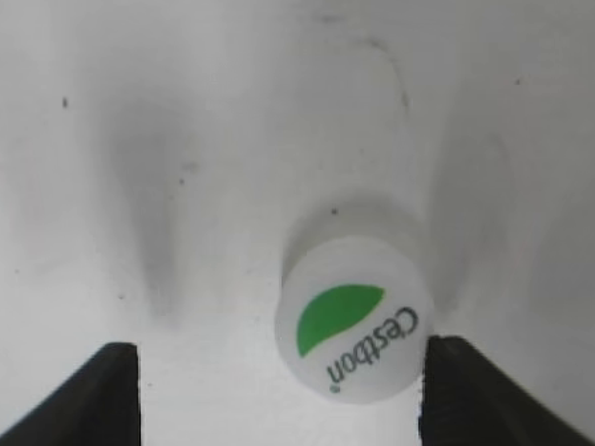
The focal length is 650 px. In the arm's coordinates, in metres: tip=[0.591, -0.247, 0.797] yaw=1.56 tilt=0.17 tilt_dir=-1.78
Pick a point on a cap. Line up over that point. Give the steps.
Cap: at (355, 317)
Going straight down, the gripper lands at: (285, 376)
Gap right in the picture ≈ 0.013 m
Gap up in the picture ≈ 0.014 m
Picture right, in the arm's axes = (cos(yaw), sin(yaw)) = (cos(1.56), sin(1.56)) = (0.011, 1.000)
Picture up, in the arm's axes = (-sin(yaw), cos(yaw)) = (-1.000, 0.011)
Move = gap right × picture right + gap up × picture up = 0.013 × (0.011, 1.000) + 0.014 × (-1.000, 0.011) = (-0.014, 0.013) m
Goal = tip + move = (0.591, -0.247) + (-0.014, 0.013) = (0.577, -0.234) m
Length of the move = √((-0.014)² + 0.013²) = 0.019 m
Lined up to begin with (within 0.02 m)? 0.019 < 0.02, so yes
